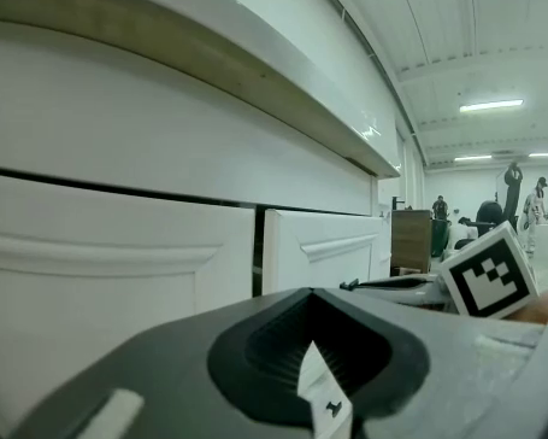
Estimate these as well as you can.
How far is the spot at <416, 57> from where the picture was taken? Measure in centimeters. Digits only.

141.9

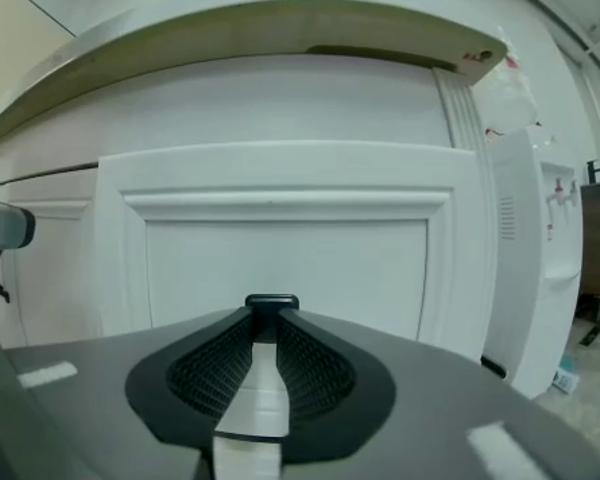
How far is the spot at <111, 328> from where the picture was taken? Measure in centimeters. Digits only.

13.0

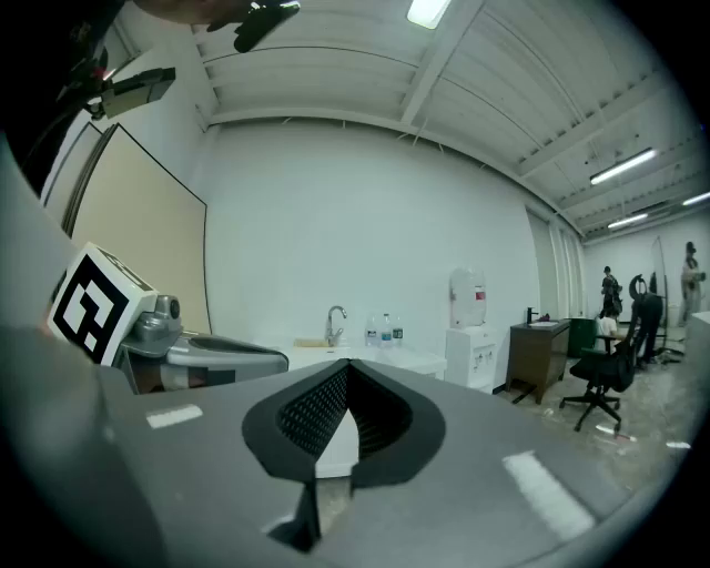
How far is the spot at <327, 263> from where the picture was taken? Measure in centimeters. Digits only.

113.9

